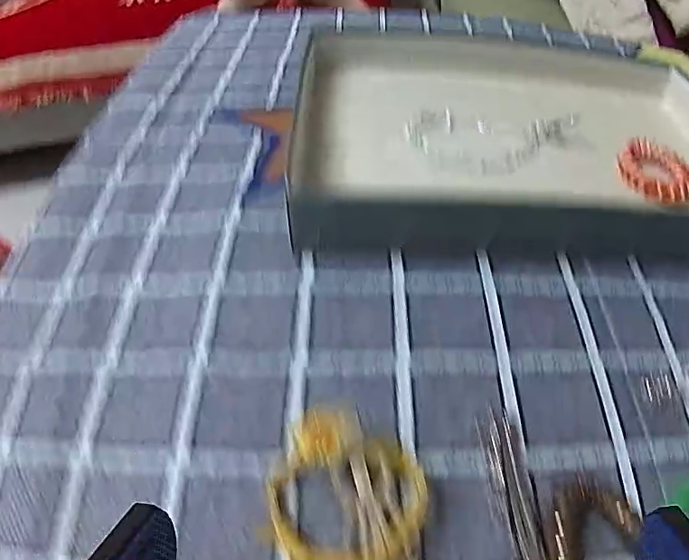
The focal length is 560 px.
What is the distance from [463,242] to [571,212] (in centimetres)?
5.0

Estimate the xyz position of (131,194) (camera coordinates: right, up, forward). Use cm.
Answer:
(-11.7, 4.8, 28.9)

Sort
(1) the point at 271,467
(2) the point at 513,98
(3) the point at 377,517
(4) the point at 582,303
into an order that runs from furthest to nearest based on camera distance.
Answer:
(2) the point at 513,98 → (4) the point at 582,303 → (1) the point at 271,467 → (3) the point at 377,517

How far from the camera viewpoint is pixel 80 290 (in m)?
0.239

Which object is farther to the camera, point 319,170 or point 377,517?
point 319,170

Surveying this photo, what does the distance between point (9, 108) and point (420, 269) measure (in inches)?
46.26

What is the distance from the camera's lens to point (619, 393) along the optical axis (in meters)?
0.196

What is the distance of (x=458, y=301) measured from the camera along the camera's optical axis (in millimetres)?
231

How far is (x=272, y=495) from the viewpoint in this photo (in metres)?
0.166

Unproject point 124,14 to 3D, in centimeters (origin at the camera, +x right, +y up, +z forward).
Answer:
(-43.9, 52.7, 95.1)

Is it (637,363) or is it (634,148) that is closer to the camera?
(637,363)

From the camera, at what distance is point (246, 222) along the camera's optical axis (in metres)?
0.270

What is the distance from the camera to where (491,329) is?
0.220 meters

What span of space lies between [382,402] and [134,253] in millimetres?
141

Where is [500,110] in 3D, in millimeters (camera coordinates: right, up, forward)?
(101, 116, 353)

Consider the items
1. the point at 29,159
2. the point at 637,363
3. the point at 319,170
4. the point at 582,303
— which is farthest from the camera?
the point at 29,159

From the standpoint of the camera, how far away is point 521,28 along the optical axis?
1.591ft

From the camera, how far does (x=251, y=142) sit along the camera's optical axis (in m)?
0.323

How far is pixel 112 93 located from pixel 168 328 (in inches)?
39.30

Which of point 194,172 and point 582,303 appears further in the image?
point 194,172

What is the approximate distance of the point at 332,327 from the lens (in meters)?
0.221

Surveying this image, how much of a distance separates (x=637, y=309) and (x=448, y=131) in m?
0.160

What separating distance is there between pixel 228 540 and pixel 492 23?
0.502m
